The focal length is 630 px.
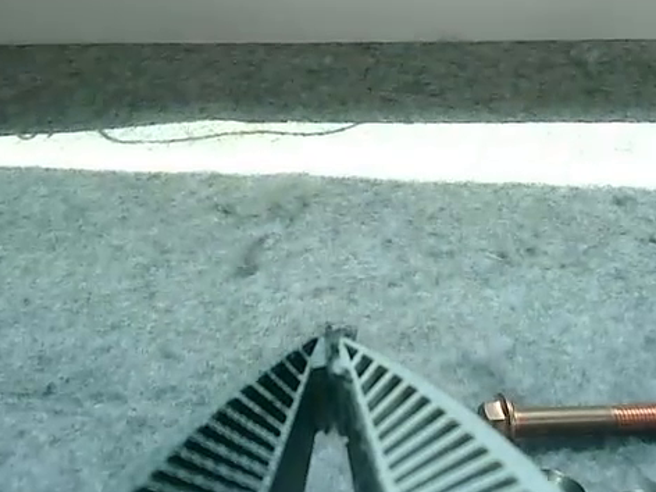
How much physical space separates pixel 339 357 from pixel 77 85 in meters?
0.37

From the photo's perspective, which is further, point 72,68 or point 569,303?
point 72,68

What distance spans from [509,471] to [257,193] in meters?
0.26

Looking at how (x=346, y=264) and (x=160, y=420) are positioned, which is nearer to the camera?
(x=160, y=420)

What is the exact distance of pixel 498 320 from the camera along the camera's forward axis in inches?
10.25

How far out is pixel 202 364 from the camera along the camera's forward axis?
0.26 meters

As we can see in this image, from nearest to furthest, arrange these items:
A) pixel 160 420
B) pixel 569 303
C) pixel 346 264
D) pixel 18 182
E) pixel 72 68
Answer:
pixel 160 420 → pixel 569 303 → pixel 346 264 → pixel 18 182 → pixel 72 68

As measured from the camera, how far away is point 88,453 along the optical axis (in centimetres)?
23.4

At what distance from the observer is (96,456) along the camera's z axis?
233 millimetres

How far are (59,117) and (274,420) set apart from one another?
0.35 m

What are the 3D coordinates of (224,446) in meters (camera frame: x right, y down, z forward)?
(-0.016, 0.030, 0.096)

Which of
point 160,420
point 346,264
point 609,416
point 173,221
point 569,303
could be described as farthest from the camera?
point 173,221

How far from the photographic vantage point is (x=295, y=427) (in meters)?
0.10

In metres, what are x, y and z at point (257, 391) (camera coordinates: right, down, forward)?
(-0.012, 0.025, 0.110)

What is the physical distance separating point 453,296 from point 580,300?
55mm

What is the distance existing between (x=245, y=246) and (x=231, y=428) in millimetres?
208

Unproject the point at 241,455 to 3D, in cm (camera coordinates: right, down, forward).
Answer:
(-1.3, 3.1, 9.5)

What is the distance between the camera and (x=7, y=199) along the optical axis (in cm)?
34.6

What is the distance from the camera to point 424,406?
104mm

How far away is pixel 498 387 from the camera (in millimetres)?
238

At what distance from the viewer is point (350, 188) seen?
1.089 feet

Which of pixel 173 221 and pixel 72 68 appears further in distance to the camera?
pixel 72 68

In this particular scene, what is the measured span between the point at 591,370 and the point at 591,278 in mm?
50
